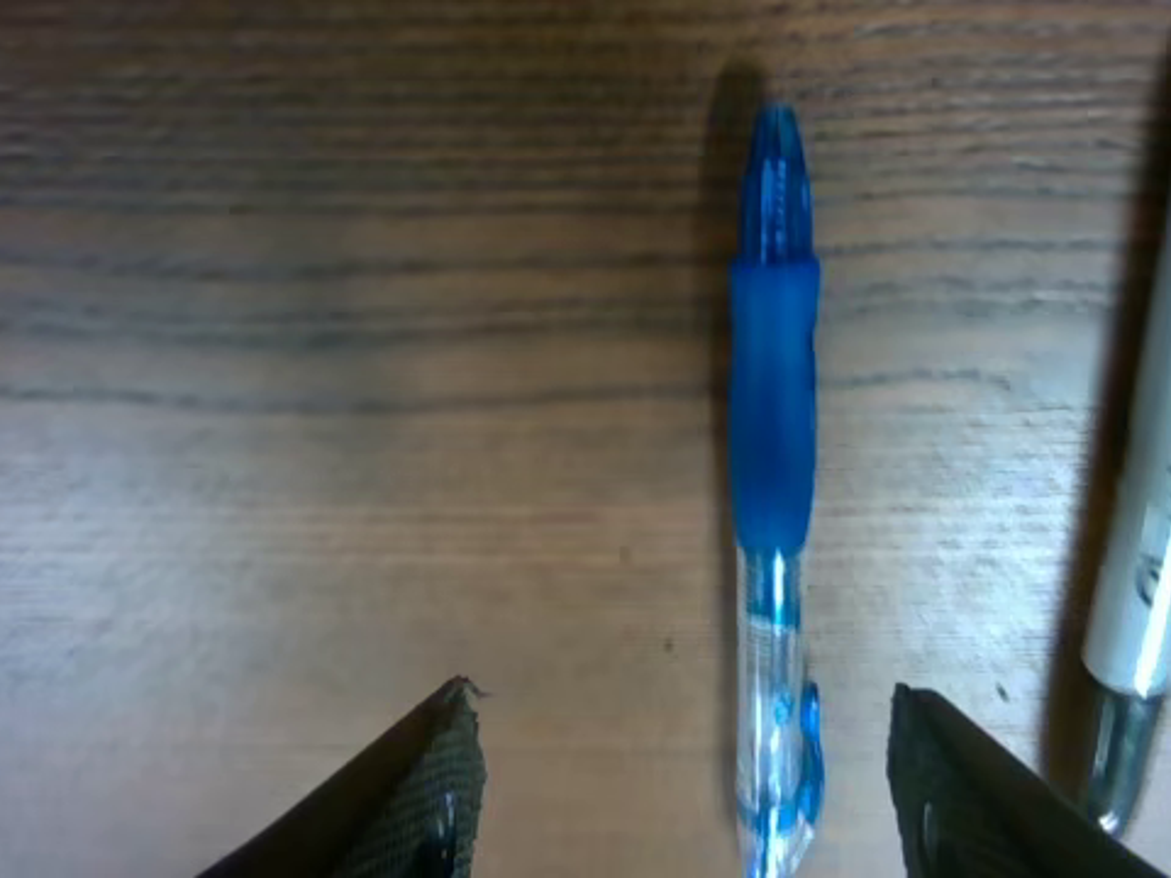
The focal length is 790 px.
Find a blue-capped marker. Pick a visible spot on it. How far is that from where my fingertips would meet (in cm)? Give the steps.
Where the fingertips would meet: pixel (689, 726), depth ≈ 9.5 cm
Blue-capped marker: pixel (777, 271), depth ≈ 9.6 cm
Forward = object depth − fingertip depth = 9.6 − 9.5 = 0.1 cm
Right of the fingertips ≈ 1.1 cm
Down from the fingertips ≈ -5.5 cm
Total distance = √(forward² + right² + down²) = √(0.1² + 1.1² + (-5.5)²) = 5.6 cm
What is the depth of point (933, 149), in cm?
9.8
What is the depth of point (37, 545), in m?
0.131
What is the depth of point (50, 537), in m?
0.131
